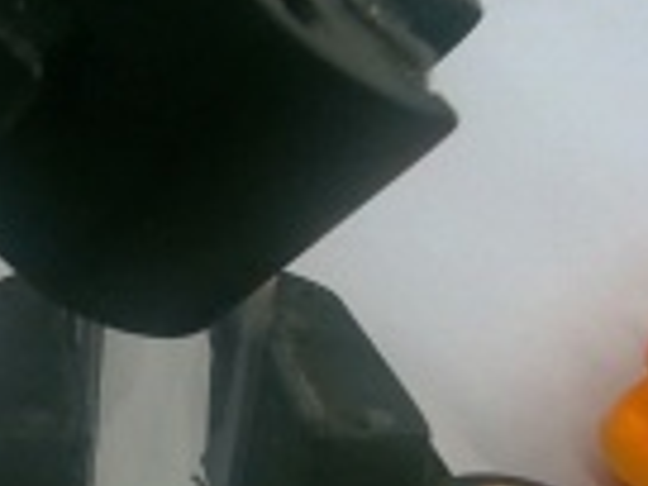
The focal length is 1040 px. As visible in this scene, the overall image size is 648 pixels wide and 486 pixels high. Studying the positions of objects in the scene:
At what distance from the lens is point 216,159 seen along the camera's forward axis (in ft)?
0.206

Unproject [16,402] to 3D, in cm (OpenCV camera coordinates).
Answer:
(-2.4, 1.2, 7.7)

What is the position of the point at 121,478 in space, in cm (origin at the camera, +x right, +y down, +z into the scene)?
(-1.7, 2.0, 8.6)

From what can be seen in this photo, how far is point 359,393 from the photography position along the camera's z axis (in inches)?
3.34

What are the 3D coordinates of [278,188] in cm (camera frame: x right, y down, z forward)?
(-0.3, -0.3, 6.6)

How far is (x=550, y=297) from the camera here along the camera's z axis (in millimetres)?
304

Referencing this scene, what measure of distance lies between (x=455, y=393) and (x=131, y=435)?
0.189 metres

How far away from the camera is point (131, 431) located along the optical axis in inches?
3.29

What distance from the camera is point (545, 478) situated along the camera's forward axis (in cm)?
25.4

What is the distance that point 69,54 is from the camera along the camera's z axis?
6.1 centimetres

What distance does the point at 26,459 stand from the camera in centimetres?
7.3

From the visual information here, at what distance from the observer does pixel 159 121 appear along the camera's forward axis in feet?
0.204

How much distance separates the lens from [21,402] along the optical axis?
0.254 ft
